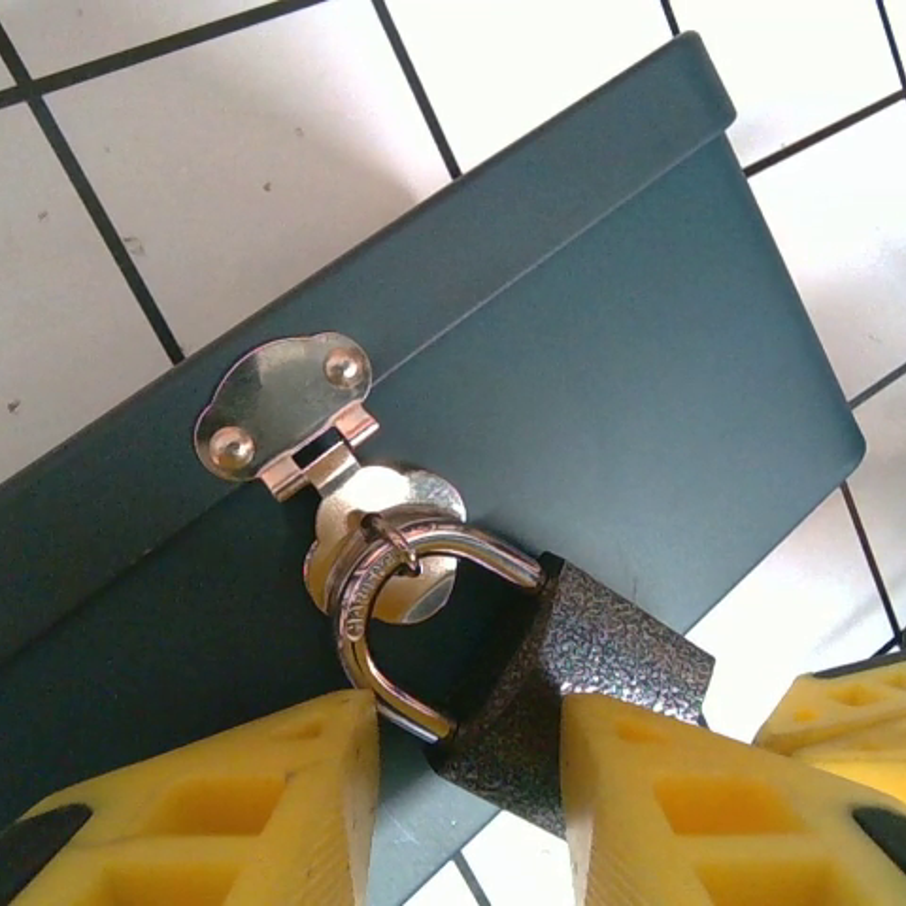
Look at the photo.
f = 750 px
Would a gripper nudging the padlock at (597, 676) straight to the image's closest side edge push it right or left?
Right.
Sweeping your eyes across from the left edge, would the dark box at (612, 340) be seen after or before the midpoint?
After.
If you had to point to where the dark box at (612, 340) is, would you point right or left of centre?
Right.
